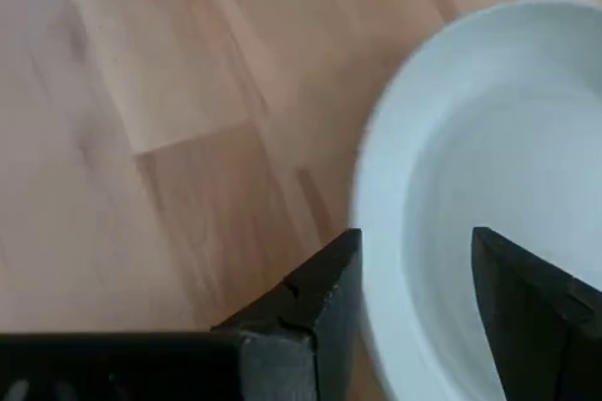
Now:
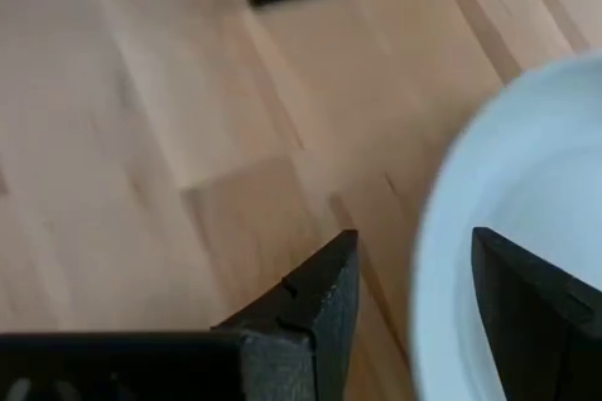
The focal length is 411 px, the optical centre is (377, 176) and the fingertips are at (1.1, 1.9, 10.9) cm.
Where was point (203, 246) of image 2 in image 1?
[160, 219]
